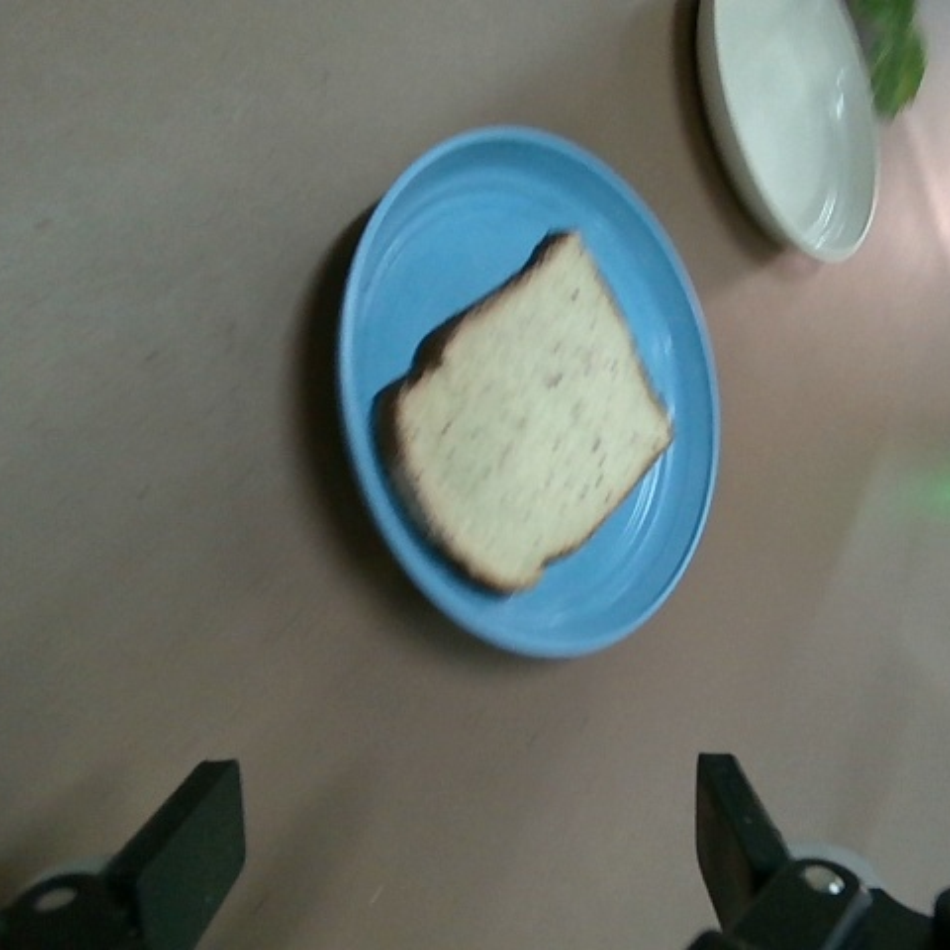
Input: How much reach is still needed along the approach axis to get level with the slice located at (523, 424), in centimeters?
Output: Roughly 13.2 centimeters.
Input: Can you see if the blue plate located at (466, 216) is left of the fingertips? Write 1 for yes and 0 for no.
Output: 1
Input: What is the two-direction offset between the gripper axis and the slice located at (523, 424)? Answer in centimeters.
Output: Right: 1.0 centimeters and up: 7.3 centimeters.
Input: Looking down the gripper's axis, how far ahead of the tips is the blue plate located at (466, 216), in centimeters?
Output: Roughly 14.3 centimeters.
